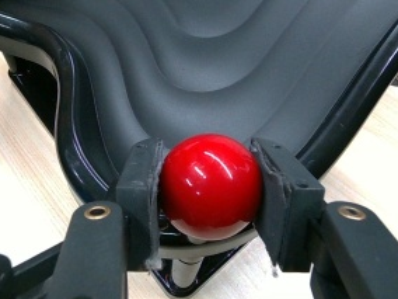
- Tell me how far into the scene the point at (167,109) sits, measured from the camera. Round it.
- 0.18 m
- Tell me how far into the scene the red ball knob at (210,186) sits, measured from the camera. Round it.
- 0.08 m
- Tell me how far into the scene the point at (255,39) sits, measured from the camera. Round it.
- 0.18 m
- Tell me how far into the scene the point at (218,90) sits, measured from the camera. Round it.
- 0.18 m
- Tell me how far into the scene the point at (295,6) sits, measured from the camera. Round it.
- 0.17 m
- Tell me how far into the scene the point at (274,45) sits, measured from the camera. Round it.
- 0.17 m
